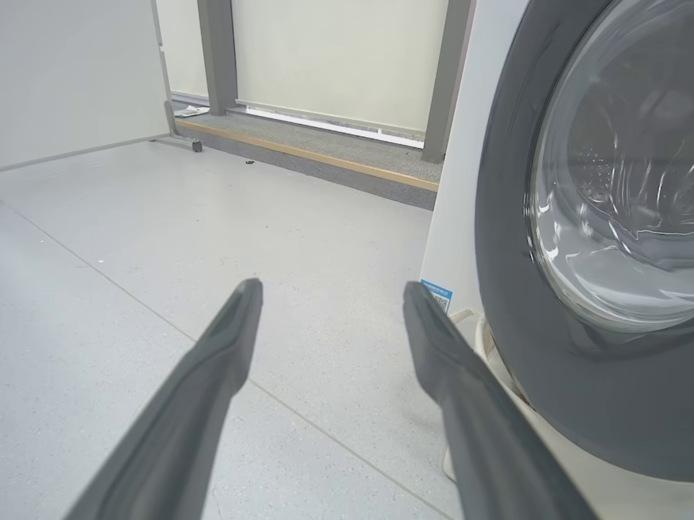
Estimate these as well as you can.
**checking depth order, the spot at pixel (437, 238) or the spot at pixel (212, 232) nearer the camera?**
The spot at pixel (437, 238)

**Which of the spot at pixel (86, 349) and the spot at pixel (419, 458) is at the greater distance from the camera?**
The spot at pixel (86, 349)

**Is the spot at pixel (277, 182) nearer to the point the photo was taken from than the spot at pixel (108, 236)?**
No

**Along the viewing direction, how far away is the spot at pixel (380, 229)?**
1.186 metres

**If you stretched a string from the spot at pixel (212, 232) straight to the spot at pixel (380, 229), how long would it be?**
0.548 metres

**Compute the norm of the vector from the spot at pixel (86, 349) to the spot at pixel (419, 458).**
0.682 metres

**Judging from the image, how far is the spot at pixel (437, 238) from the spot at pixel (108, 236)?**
1.012 metres

